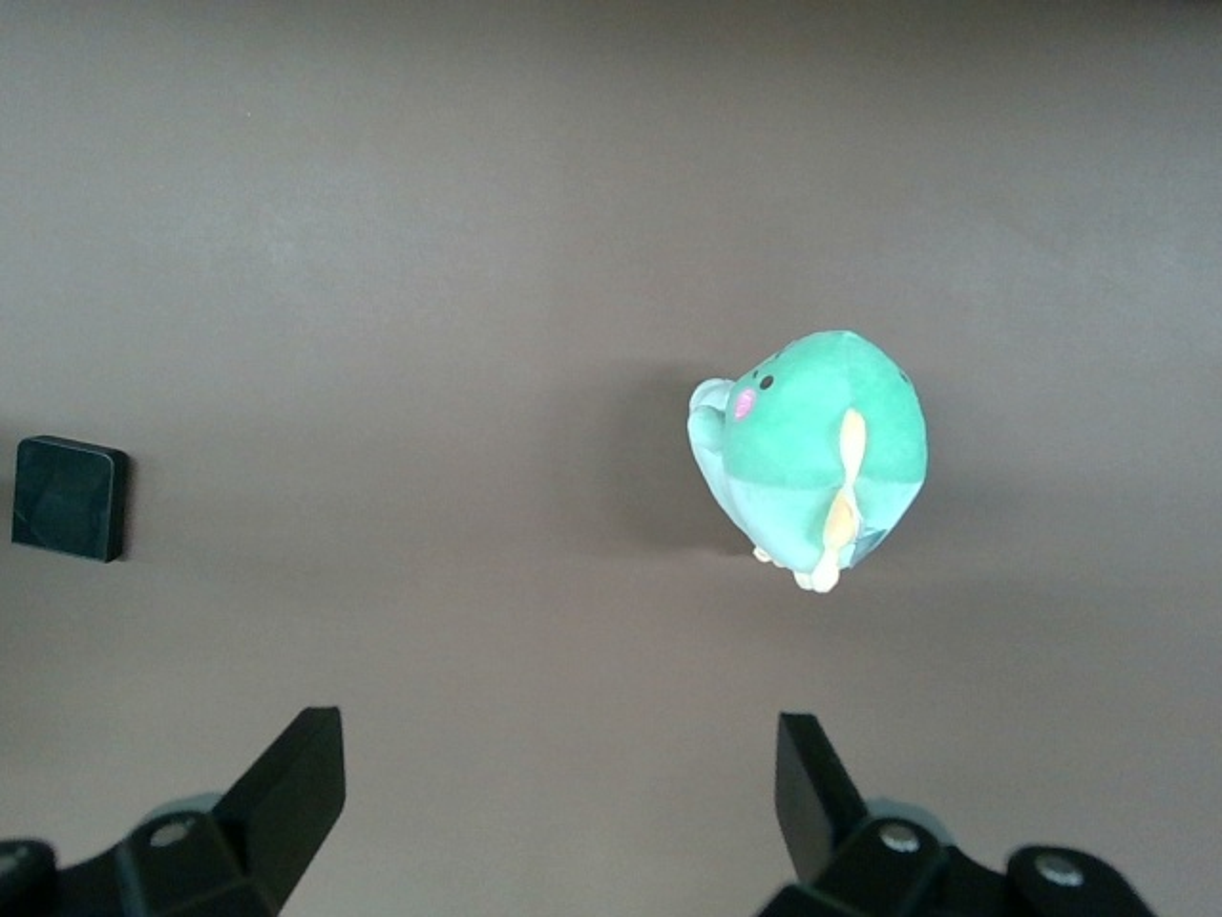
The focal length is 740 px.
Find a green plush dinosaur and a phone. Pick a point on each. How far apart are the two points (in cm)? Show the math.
Green plush dinosaur: at (814, 453), depth ≈ 35.1 cm
Phone: at (71, 497), depth ≈ 53.8 cm
Offset in the image plane ≈ 49.5 cm
Depth offset = 53.8 - 35.1 = 18.7 cm
Distance = √(offset in the image plane² + depth offset²) = √(49.5² + 18.7²) = 52.9 cm
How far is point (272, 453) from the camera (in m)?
0.543
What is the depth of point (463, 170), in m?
0.506
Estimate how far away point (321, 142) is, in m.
0.505
